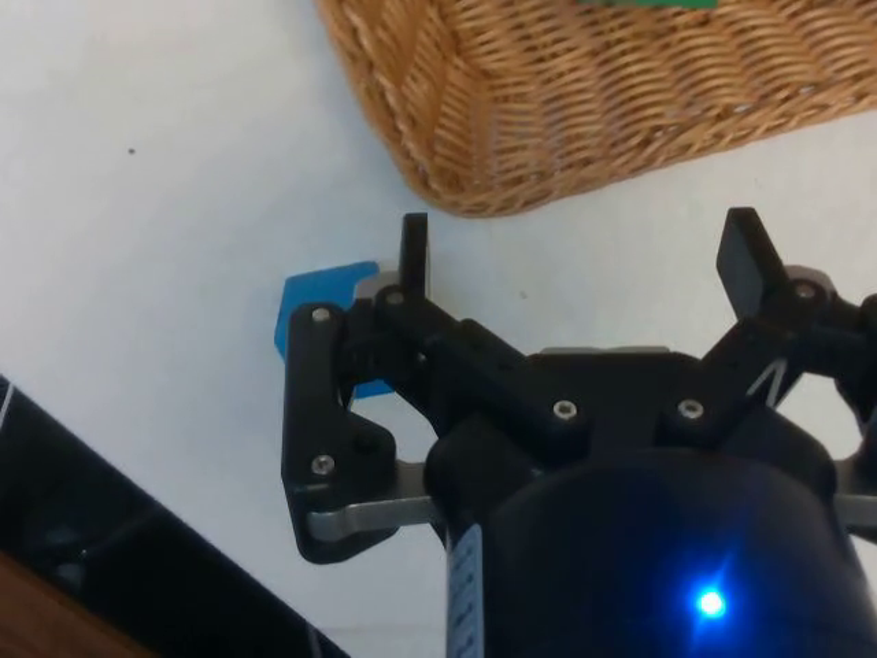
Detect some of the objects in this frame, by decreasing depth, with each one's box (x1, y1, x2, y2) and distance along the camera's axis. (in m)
- blue block: [274, 262, 392, 398], 0.420 m
- brown wicker basket: [318, 0, 877, 215], 0.349 m

